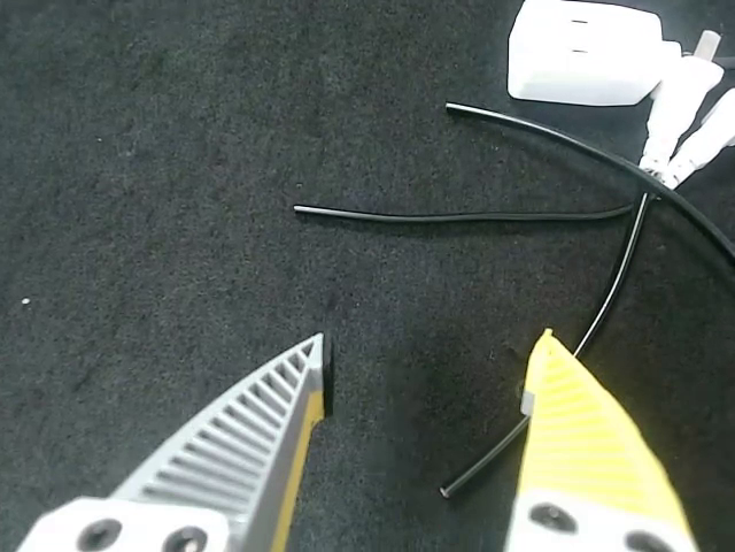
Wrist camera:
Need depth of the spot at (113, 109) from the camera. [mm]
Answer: 195mm
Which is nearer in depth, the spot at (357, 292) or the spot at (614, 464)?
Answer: the spot at (614, 464)
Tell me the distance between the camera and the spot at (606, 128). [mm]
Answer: 190mm
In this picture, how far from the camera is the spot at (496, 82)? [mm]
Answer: 195mm
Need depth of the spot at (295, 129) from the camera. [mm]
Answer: 192mm
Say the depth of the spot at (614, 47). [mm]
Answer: 176mm
